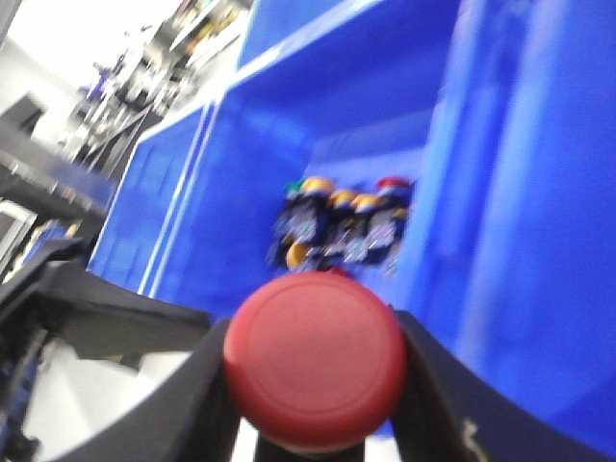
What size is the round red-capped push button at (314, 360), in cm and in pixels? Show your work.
Actual size ≈ 3.6 cm
Opposite edges: (250, 296), (379, 425)
Size in the image = √((379 − 250)² + (425 − 296)²) = 182 px
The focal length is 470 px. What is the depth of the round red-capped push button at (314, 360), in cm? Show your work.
Depth = focal length × actual size ÷ size in the image = 470 × 3.6 ÷ 182 = 9.3 cm
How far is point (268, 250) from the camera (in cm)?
67.9
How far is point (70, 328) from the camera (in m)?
0.198
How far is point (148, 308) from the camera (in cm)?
19.9
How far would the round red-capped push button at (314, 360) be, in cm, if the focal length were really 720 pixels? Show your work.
Depth = focal length × actual size ÷ size in the image = 720 × 3.6 ÷ 182 = 14.2 cm
